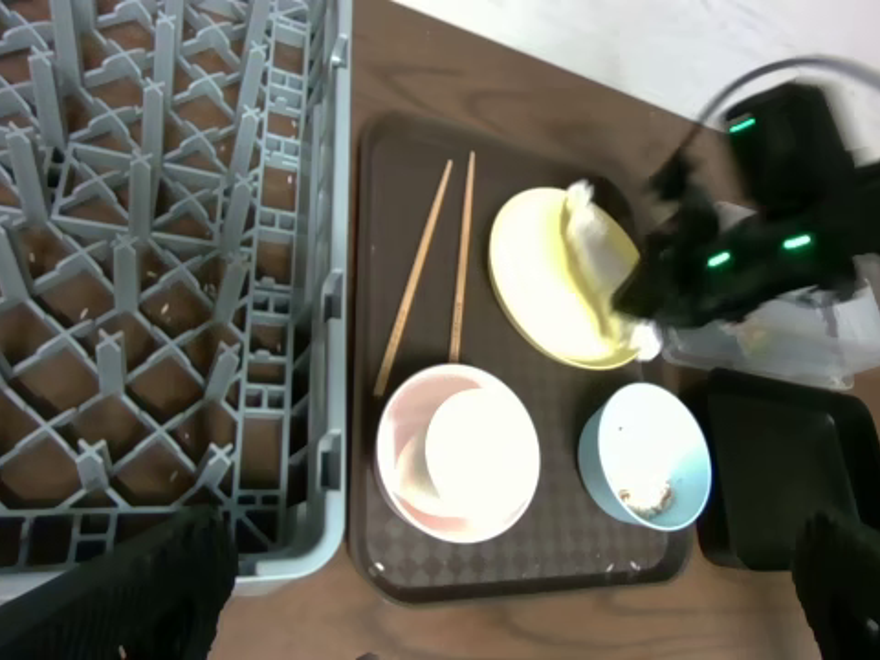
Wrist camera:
gripper centering move for the black tray seen at (569, 549) - Right: 4.9 cm, then down: 28.6 cm.
forward gap from the fingertips along the gripper's pointing direction to the black tray seen at (569, 549) - 27.2 cm.
